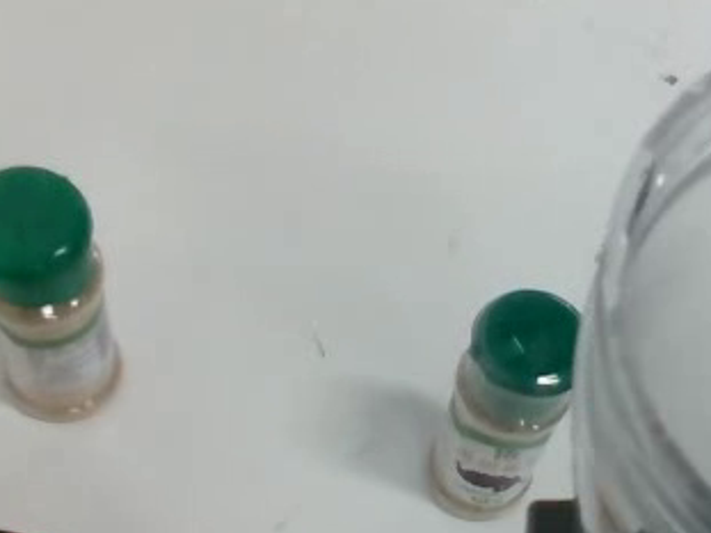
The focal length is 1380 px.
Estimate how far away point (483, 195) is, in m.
0.56
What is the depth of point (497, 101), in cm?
57.8
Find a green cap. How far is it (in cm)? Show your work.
Location: (21, 218)
Endpoints: (22, 167), (28, 304)
Apparent span = sqrt((28 - 22)^2 + (304 - 167)^2) = 137 px
Physical span: about 4.0 cm
Depth = focal length * physical span / apparent span = 1380 * 4.0 / 137 = 40.3 cm
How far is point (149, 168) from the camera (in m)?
0.53
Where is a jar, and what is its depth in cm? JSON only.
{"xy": [37, 264], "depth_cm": 39.7}
